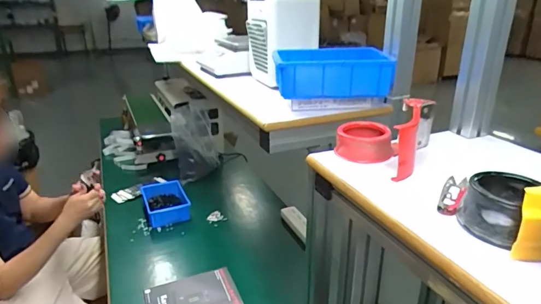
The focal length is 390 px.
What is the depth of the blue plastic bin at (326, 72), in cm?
71.0
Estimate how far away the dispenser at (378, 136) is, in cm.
54.1
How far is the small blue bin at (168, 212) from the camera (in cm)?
134.4
